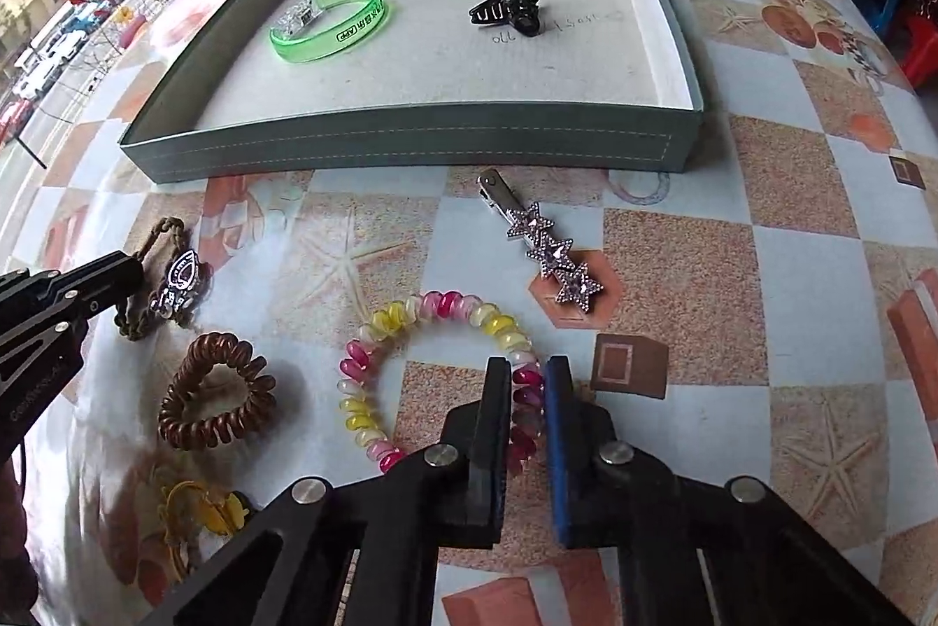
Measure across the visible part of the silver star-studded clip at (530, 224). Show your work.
Real span ≈ 6.5 cm
Opposite edges: (489, 168), (592, 310)
Span in pixels = √((592 − 489)² + (310 − 168)²) = 175 px
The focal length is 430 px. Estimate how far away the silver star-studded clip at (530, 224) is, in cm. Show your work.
Depth = focal length × real span / span in pixels = 430 × 6.5 / 175 = 16.0 cm
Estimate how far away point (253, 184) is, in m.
0.176
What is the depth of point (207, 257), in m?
0.159
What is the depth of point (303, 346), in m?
0.141
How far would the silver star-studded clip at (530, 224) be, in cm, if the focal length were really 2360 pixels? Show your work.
Depth = focal length × real span / span in pixels = 2360 × 6.5 / 175 = 87.7 cm
